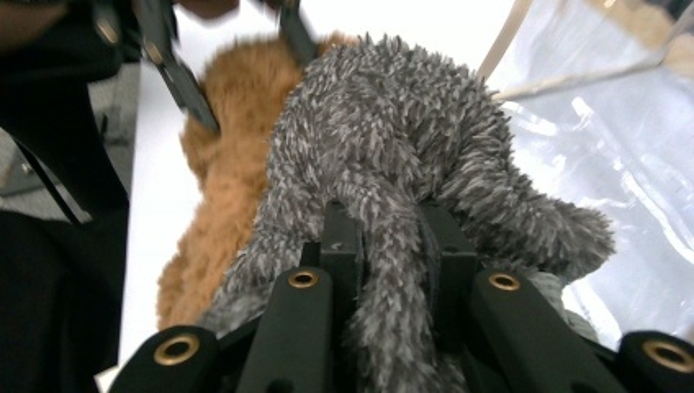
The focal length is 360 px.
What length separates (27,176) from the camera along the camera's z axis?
1195 mm

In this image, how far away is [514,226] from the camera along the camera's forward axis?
0.094 meters

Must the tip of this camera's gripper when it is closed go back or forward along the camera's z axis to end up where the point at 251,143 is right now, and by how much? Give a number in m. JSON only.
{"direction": "forward", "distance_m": 0.079}

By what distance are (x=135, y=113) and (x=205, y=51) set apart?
3.873ft

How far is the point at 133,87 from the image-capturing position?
146.2 centimetres

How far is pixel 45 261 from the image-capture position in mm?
302

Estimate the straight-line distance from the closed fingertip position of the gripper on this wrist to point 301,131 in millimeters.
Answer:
37

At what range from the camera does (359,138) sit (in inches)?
3.78

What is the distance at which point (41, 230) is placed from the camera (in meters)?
0.332

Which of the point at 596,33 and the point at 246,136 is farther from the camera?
the point at 596,33

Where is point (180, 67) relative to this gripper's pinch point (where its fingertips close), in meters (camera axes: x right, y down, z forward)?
(-0.094, -0.073, 0.070)

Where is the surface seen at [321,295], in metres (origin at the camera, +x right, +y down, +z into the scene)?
(-0.005, 0.018, 0.065)

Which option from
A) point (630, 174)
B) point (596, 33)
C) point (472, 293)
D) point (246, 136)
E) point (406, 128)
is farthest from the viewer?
point (596, 33)

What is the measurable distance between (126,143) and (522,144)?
1.368m

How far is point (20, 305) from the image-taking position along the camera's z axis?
0.273 metres

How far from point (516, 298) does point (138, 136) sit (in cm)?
35.8

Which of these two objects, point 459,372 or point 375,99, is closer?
point 459,372

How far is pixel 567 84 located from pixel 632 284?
19.6 centimetres

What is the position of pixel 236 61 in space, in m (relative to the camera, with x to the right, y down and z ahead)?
(-0.066, -0.082, 0.214)

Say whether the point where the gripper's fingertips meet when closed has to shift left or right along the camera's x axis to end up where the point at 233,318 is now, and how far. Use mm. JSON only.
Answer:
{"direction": "left", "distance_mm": 34}

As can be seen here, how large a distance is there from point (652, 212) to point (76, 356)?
0.444 meters

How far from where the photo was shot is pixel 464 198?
0.316ft

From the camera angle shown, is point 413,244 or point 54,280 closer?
point 413,244

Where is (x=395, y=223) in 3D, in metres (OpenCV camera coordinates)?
(0.011, 0.006, 0.083)

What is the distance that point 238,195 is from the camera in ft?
0.577

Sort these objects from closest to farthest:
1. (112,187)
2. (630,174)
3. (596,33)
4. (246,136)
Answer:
(246,136) → (630,174) → (596,33) → (112,187)
